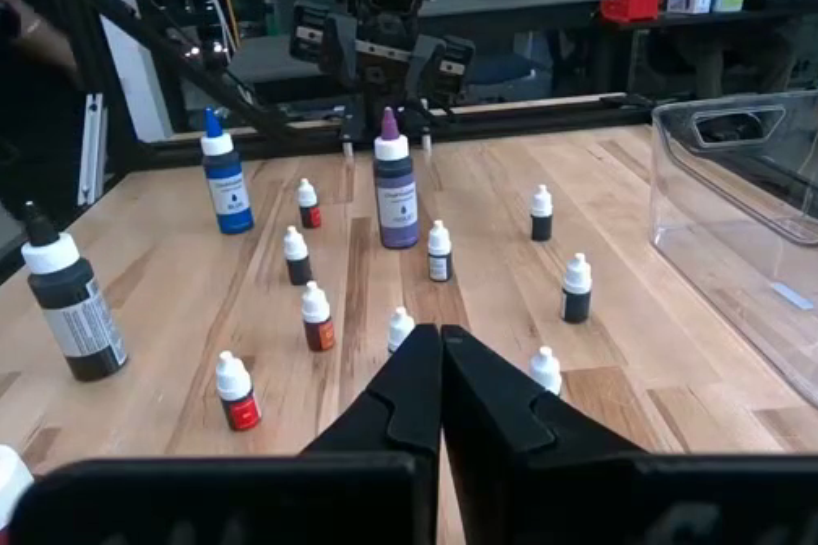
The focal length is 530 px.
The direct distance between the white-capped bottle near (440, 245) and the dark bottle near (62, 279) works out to 25.1 centimetres.
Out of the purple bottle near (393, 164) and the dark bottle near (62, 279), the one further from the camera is the purple bottle.
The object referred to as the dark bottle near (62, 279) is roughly 11.7 centimetres long.
